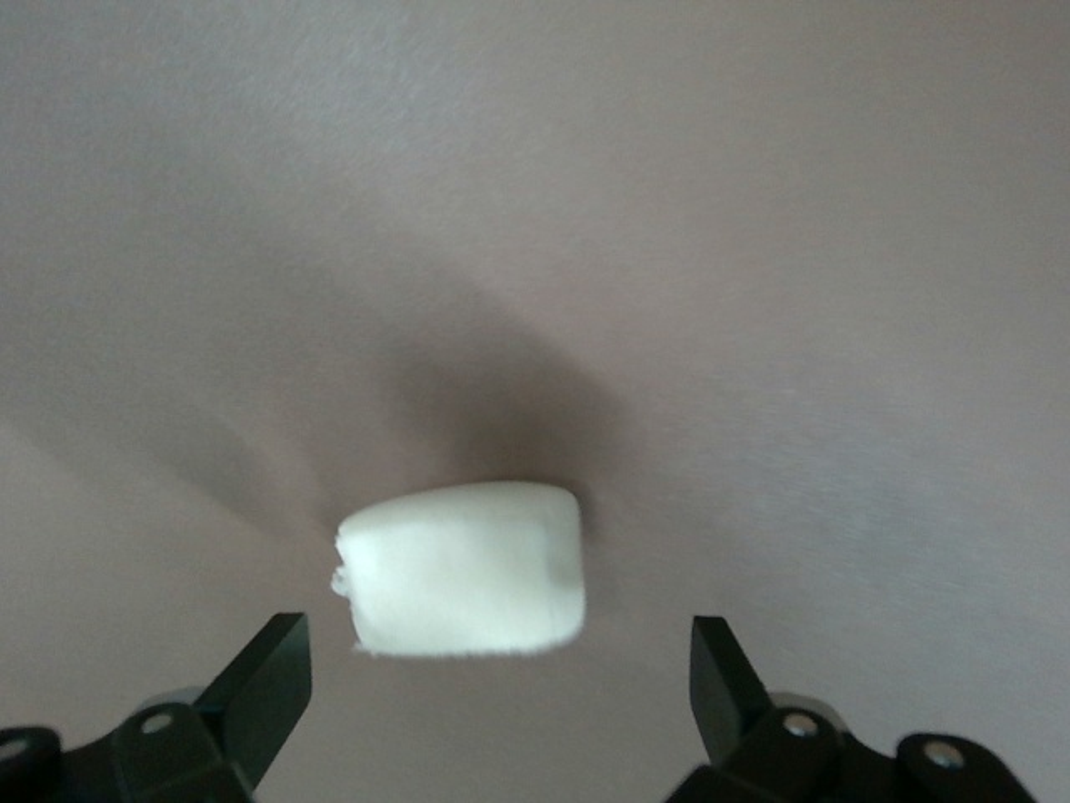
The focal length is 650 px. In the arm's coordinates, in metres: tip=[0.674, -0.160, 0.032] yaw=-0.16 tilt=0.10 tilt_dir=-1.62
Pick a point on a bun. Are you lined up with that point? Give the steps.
Bun: at (463, 567)
Spot straight below the gripper: (500, 639)
Gap right in the image ≈ -0.009 m
Gap up in the image ≈ 0.019 m
Image right, in the arm's axes = (cos(yaw), sin(yaw)) = (cos(-0.16), sin(-0.16)) = (0.987, -0.159)
Image up, in the arm's axes = (-sin(yaw), cos(yaw)) = (0.159, 0.987)
Move = gap right × image right + gap up × image up = -0.009 × (0.987, -0.159) + 0.019 × (0.159, 0.987) = (-0.006, 0.020) m
New position = tip + move = (0.674, -0.160) + (-0.006, 0.020) = (0.668, -0.140) m
Distance to move = √((-0.006)² + 0.020²) = 0.021 m
Lined up (within 0.02 m)? 0.021 ≥ 0.02, so no
